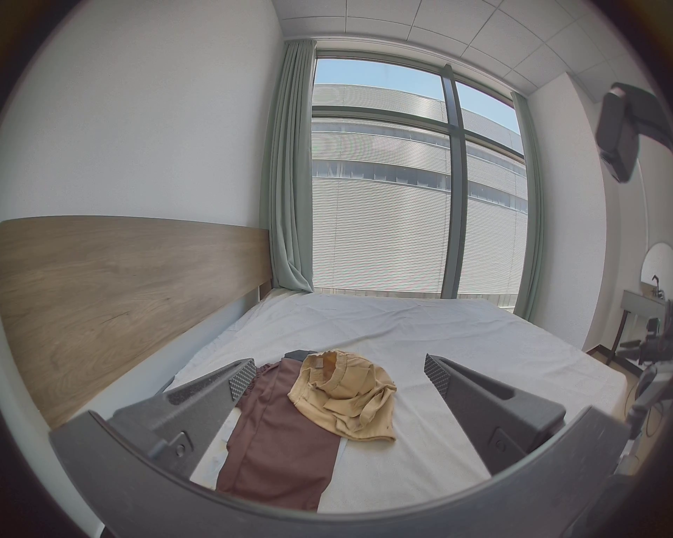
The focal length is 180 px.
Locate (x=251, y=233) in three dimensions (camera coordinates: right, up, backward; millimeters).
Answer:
(-533, 230, -1068)

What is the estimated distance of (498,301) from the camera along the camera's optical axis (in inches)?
59.83

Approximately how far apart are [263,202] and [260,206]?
0.030 m

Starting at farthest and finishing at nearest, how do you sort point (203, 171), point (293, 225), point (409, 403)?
point (293, 225) → point (203, 171) → point (409, 403)

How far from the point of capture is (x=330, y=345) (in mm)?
717

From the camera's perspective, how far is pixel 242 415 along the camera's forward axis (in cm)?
30.8

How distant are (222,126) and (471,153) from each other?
2.099 m

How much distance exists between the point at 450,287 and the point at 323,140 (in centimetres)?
176.9

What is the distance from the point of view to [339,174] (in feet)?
4.689

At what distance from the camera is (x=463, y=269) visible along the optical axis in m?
1.489

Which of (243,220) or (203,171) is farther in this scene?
(243,220)

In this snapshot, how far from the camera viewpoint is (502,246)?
4.738 ft

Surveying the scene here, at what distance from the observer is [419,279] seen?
1.590 metres

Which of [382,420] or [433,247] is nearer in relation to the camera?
[382,420]

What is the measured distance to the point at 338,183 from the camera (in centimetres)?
143.7

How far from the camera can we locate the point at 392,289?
158.2 cm

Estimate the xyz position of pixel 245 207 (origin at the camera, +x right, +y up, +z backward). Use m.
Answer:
(-0.575, 0.391, -1.045)

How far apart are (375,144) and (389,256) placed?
101.6cm

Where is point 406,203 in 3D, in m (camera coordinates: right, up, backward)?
(0.616, 0.578, -1.481)

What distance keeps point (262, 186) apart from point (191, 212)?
30.67 inches

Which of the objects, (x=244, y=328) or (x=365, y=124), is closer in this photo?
(x=244, y=328)

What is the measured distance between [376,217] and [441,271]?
0.817 metres

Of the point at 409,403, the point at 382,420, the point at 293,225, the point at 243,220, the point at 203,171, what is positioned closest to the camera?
the point at 382,420
